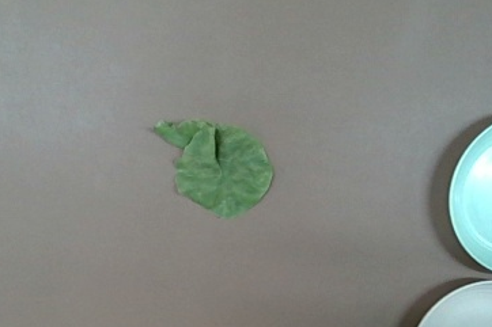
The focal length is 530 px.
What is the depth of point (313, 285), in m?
0.654
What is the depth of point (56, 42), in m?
0.607
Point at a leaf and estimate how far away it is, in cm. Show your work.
Pixel: (224, 172)
Edges: (203, 121), (238, 215)
Apparent span = √((238 - 203)² + (215 - 121)²) = 100 px
True span ≈ 11.9 cm
Depth = focal length × true span / apparent span = 530 × 11.9 / 100 = 63.1 cm
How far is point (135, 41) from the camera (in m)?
0.608
